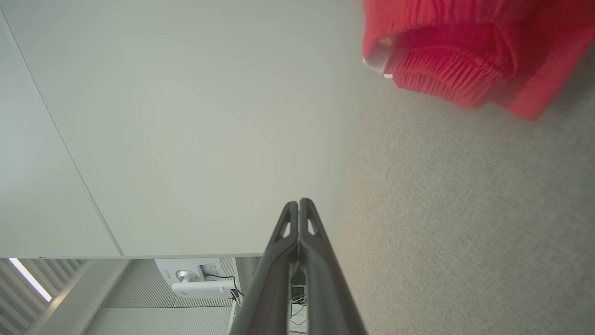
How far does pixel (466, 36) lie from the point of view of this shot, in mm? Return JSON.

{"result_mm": 110}

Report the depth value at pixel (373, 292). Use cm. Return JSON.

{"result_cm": 31.3}

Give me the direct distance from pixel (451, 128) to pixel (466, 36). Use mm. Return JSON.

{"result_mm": 70}

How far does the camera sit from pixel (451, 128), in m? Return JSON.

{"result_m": 0.162}

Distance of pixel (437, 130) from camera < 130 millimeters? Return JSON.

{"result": false}

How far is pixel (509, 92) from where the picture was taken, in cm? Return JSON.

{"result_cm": 11.0}

